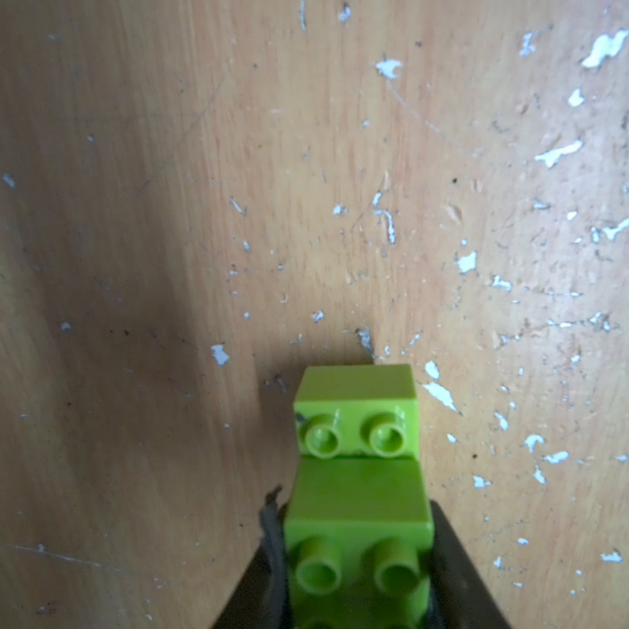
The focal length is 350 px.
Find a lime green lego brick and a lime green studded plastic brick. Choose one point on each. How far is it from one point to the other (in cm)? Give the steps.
Lime green lego brick: pixel (356, 402), depth ≈ 8.3 cm
Lime green studded plastic brick: pixel (359, 529), depth ≈ 6.9 cm
Difference across the image ≈ 2.0 cm
Depth difference = 8.3 - 6.9 = 1.4 cm
Distance = sqrt(difference across the image^2 + depth difference^2) = sqrt(2.0^2 + 1.4^2) = 2.4 cm
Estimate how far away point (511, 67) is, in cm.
9.3
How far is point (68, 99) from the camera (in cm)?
10.0
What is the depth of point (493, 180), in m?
0.10
